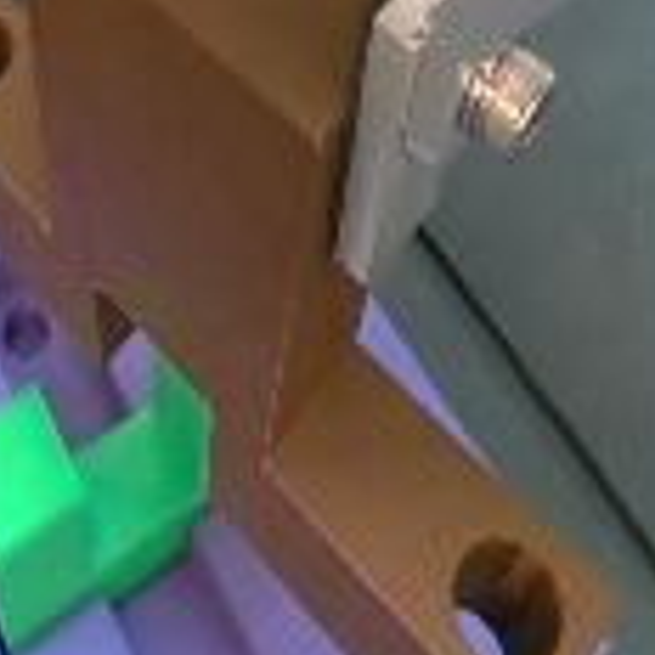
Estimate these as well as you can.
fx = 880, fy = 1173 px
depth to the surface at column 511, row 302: 40.7 cm
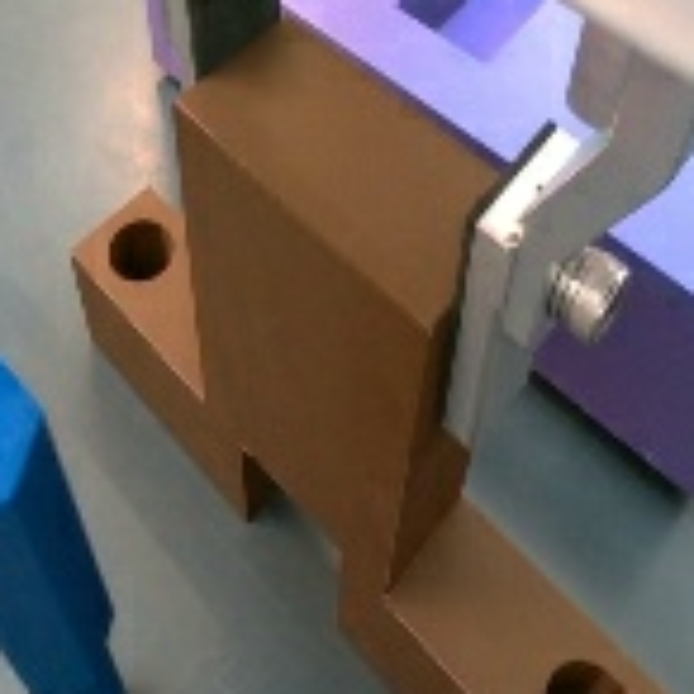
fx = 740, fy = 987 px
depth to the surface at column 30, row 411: 10.4 cm
